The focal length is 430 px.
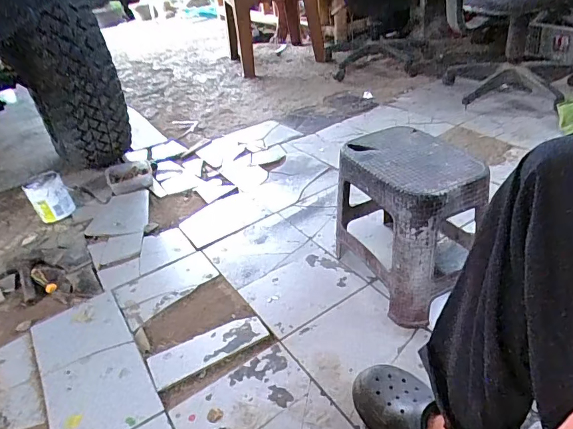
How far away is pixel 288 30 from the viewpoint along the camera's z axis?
2.601 meters

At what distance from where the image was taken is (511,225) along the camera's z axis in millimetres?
447

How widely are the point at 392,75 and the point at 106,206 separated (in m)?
1.438

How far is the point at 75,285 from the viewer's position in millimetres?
1101

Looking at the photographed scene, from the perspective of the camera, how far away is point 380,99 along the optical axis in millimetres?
1898

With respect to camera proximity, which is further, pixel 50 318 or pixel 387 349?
pixel 50 318

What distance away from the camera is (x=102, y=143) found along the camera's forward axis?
1462 millimetres

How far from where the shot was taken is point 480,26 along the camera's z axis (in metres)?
1.638

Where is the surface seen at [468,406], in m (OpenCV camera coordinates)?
(0.228, 0.240, 0.537)

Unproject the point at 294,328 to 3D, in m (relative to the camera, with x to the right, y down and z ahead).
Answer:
(0.016, 0.241, 0.909)

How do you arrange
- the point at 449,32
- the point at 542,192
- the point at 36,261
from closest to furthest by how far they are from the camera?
the point at 542,192
the point at 36,261
the point at 449,32

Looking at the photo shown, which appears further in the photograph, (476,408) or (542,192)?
(476,408)

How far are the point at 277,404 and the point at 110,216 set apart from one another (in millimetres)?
855

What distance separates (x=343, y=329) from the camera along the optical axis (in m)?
0.897

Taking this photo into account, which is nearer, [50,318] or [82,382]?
[82,382]

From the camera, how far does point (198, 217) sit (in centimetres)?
129.6

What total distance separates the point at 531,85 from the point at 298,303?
4.757 ft

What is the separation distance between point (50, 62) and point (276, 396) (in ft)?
3.654

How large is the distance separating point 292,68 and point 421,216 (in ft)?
6.064

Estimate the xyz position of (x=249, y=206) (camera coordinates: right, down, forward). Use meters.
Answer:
(-0.113, -0.025, 1.317)

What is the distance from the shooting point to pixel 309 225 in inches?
47.42

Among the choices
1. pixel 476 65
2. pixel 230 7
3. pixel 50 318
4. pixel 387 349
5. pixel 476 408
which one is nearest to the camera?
pixel 476 408

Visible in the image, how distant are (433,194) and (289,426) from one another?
0.473 meters
